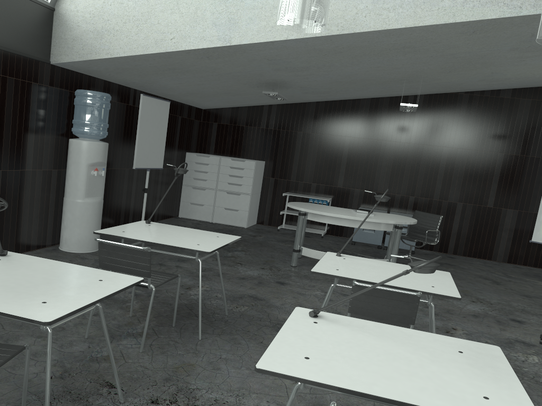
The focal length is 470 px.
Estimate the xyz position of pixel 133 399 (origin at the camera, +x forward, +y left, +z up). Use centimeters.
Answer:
(249, 73, -104)

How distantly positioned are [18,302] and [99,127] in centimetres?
356

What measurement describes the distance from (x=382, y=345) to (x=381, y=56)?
3848 mm

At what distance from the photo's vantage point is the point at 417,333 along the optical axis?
2070 mm

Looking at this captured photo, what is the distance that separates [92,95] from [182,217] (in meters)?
3.69

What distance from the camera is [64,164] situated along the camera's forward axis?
5.31 m

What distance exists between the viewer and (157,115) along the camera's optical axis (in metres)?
6.34

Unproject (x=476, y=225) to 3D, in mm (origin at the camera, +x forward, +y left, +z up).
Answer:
(7714, -3379, -370)

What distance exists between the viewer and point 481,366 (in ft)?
5.89

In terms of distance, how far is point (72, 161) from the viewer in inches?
200

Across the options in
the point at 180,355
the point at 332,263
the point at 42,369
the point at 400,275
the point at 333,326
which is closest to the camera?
the point at 400,275

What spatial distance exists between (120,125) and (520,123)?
6.06 metres

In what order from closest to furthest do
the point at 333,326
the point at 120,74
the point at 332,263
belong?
1. the point at 333,326
2. the point at 332,263
3. the point at 120,74

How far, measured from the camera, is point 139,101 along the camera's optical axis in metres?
5.98

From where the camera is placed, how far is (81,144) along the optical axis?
16.5 feet

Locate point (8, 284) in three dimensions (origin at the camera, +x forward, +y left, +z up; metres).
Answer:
(2.06, 1.15, -0.36)

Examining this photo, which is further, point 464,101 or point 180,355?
point 464,101

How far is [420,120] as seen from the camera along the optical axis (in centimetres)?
781

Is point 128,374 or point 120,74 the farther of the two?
point 120,74

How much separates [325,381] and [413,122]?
6.94 meters

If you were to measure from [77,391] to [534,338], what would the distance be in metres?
3.77

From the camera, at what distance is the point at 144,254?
293cm

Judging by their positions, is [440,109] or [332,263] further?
[440,109]
